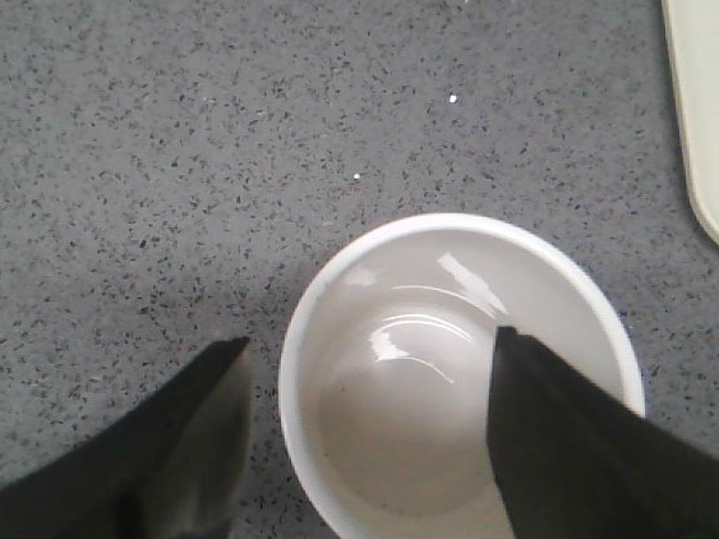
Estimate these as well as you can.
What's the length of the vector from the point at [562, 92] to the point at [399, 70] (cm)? Somewhere around 8 cm.
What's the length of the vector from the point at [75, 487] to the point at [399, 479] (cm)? Somewhere around 18 cm.
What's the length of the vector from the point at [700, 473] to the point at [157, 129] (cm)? Somewhere around 25 cm.
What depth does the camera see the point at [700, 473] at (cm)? 7 cm or so.
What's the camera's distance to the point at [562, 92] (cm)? The camera is 29 cm from the point at [562, 92].
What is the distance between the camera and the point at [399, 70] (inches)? About 12 in.
